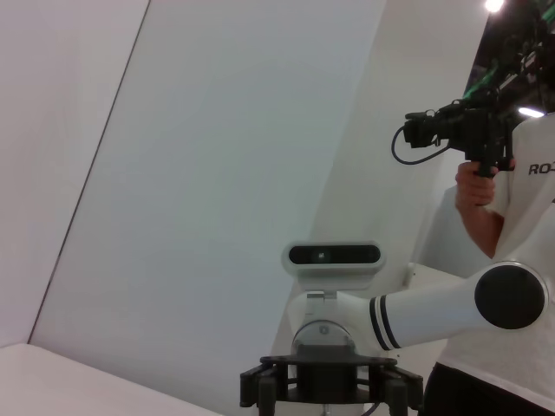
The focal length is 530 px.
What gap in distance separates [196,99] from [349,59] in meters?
0.283

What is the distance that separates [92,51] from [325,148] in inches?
16.20

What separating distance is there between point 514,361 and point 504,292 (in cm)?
39.5

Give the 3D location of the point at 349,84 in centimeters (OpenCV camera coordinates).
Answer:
(14.0, -22.6, 94.8)

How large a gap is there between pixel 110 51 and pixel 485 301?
662mm

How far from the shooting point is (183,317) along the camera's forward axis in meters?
0.896

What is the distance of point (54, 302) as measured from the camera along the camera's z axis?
87.6cm

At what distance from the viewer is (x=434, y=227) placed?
10.391ft

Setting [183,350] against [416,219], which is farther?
[416,219]

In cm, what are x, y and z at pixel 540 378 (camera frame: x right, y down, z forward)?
(40.9, 25.6, 81.2)

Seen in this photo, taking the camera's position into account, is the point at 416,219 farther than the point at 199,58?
Yes

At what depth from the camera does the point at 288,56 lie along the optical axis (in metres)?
0.939

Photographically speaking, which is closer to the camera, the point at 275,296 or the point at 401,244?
the point at 275,296

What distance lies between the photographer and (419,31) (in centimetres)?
186.8

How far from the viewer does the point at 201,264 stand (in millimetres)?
906

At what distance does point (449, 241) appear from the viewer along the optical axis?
2.905 metres

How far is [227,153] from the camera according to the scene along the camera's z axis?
3.027 feet

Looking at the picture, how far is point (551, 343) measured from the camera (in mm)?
811

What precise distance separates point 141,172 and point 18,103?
27.1 centimetres

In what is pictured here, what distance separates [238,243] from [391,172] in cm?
106.5

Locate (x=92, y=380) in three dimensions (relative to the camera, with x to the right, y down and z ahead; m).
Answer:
(-0.269, 0.255, 0.801)
